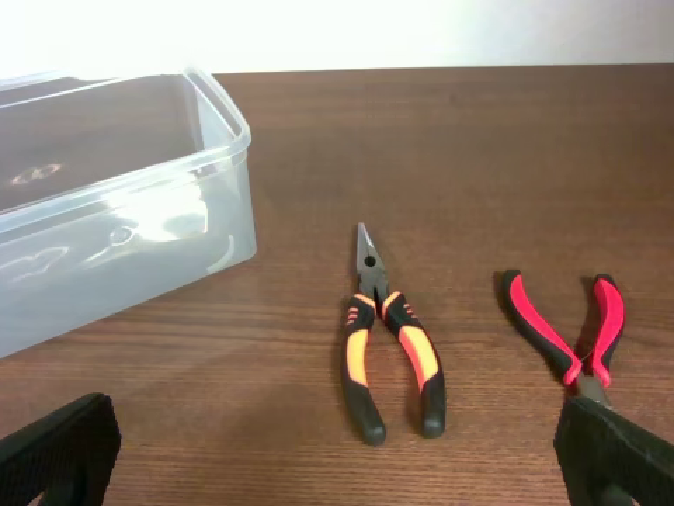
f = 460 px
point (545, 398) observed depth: 0.25 metres
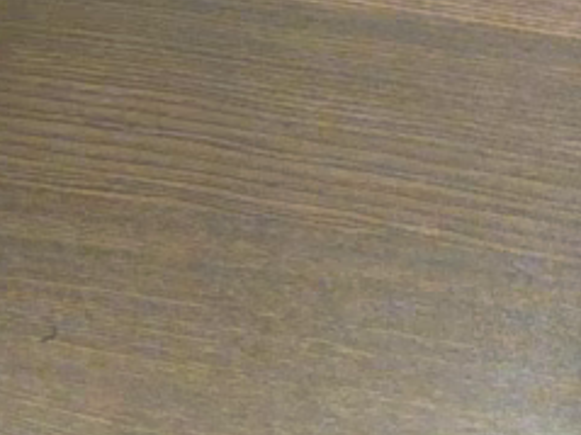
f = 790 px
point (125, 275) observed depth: 0.36 metres
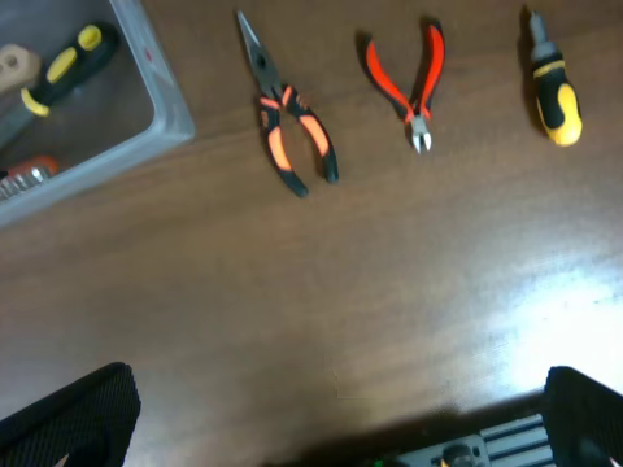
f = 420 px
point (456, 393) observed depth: 0.40 metres
